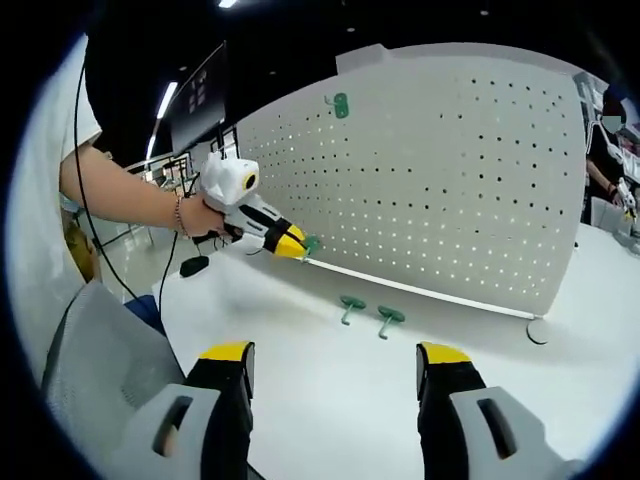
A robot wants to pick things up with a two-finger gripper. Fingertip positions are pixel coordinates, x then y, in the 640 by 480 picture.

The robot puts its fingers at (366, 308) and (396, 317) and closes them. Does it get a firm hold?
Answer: No

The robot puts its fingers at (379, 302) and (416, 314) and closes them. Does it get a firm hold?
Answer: No

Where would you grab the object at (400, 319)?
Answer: [[372, 309], [410, 324]]

